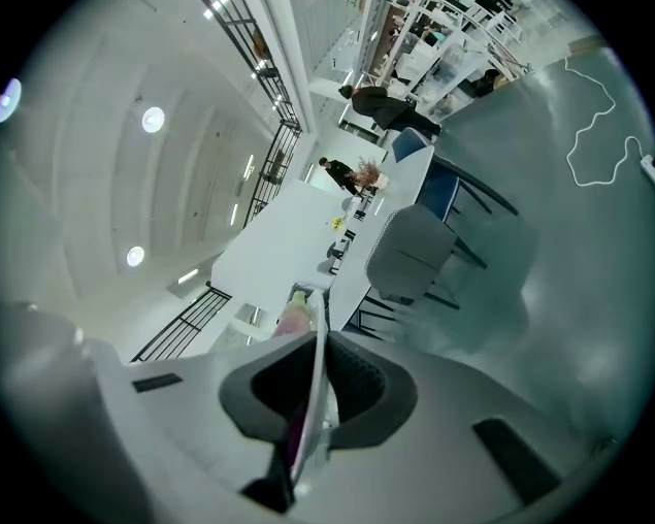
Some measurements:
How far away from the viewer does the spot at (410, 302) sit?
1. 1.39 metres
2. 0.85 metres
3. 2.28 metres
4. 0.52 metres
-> 1.
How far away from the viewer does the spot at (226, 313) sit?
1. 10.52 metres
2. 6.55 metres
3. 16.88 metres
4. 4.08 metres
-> 4.
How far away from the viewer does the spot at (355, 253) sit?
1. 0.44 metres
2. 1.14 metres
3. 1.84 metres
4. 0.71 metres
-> 2.
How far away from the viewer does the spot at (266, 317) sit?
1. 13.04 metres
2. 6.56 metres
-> 2.
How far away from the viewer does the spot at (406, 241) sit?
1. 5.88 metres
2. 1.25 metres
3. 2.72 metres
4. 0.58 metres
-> 4.
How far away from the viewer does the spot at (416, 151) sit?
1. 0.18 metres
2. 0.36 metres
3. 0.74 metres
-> 3.
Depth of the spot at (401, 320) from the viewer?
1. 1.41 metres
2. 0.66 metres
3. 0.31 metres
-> 1.
